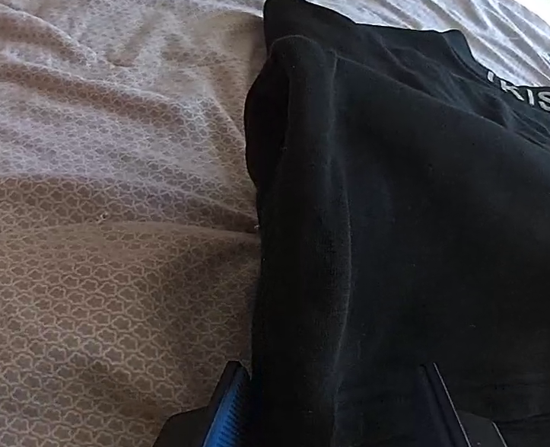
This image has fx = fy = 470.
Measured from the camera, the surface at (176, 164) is 186 mm away.
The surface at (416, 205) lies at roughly 149 mm from the camera.
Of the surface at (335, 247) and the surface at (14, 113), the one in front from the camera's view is the surface at (335, 247).
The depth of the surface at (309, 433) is 110 mm.
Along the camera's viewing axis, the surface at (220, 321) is 140 mm out.
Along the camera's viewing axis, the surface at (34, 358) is 109 mm out.
